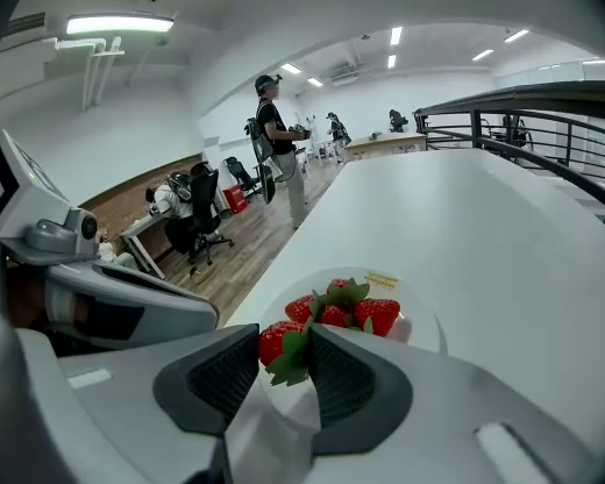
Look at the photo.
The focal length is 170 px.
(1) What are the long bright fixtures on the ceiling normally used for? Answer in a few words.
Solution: Lighting the room
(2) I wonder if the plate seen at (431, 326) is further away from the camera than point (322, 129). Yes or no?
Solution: No.
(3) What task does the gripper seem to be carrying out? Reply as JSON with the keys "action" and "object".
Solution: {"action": "picking up or placing", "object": "strawberry"}
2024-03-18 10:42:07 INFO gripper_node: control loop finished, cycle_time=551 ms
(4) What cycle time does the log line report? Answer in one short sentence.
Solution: The reported cycle time is 551 ms.
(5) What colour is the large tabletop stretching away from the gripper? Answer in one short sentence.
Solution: The tabletop is white.
